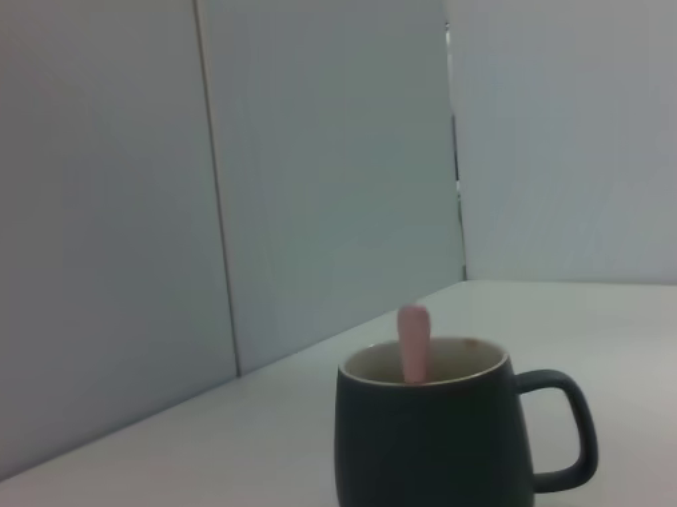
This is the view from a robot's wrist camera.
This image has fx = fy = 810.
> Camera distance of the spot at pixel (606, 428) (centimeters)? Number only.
50.1
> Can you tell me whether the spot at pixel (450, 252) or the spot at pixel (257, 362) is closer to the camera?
spot at pixel (257, 362)
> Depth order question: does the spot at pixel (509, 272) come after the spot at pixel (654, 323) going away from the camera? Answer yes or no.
yes
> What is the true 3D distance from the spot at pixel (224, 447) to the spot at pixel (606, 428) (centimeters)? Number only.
23.9
